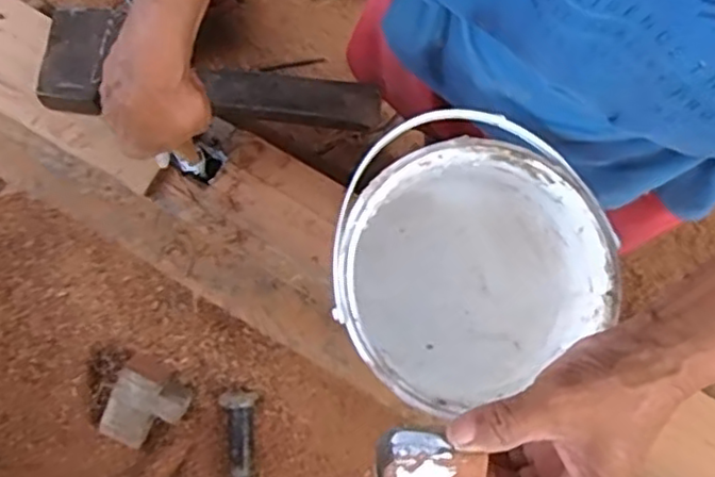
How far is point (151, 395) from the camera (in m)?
0.865
